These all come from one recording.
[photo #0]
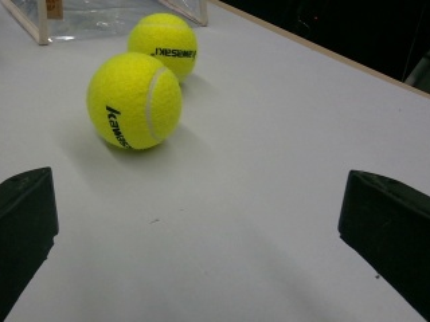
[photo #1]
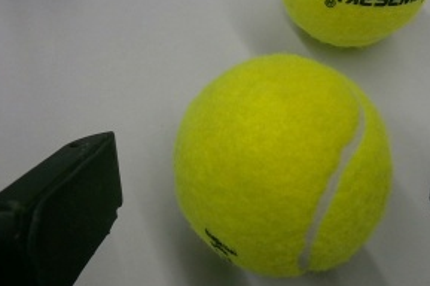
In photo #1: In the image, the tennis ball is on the right.
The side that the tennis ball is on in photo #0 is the left.
